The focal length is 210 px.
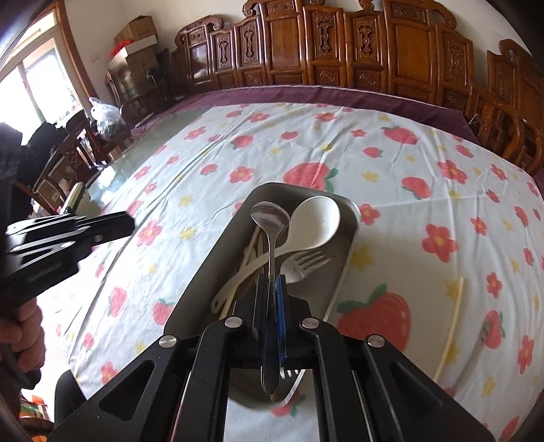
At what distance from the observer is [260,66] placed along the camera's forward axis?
1.04m

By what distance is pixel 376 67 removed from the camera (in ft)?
2.42

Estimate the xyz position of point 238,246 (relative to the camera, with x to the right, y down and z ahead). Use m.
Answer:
(-0.037, 0.028, 0.230)

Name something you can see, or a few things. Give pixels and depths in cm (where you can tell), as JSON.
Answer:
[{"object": "white ladle", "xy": [316, 221], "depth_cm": 21.0}, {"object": "metal spoon", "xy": [270, 221], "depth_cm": 14.1}, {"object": "cream chopstick", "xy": [452, 327]}, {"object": "metal tray", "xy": [217, 252], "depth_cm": 20.0}]

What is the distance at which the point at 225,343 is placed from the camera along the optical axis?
0.208ft

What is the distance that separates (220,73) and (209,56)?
0.18 meters

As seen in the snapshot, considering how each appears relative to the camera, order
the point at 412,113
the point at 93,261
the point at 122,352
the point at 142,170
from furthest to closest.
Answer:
the point at 412,113 > the point at 142,170 > the point at 93,261 > the point at 122,352

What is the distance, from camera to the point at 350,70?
2.694 feet

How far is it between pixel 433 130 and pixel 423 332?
452 mm

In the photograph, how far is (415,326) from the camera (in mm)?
153

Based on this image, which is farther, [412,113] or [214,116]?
[412,113]

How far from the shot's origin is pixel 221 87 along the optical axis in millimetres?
1249

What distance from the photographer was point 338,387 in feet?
0.14

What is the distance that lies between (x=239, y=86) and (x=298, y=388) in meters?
1.51

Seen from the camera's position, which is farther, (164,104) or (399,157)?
(164,104)

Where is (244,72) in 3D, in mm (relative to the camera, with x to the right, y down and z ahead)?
(-177, -961, 1107)

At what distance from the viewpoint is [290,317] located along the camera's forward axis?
83 millimetres

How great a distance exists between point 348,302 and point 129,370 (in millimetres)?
192
